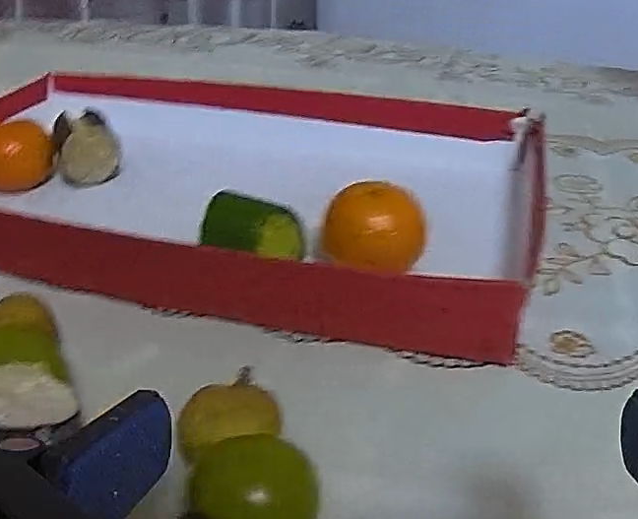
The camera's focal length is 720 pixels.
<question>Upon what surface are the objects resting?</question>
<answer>A pale cloth with a decorative pattern.</answer>
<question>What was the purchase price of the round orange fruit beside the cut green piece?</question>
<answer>The purchase price of that fruit cannot be determined from the photograph.</answer>
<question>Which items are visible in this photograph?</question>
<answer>Orange and green fruits or vegetables, yellowish-brown produce, a red-sided box, a patterned cloth and gripper fingers.</answer>
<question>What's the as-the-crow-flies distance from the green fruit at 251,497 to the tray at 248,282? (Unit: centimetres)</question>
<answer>10.9 cm</answer>
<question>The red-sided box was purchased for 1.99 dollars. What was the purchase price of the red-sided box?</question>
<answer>The red-sided box was purchased for 1.99 dollars.</answer>
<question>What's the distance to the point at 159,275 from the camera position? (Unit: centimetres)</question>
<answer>27.4 cm</answer>
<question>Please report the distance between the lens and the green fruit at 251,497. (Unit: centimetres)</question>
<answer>16.7 cm</answer>
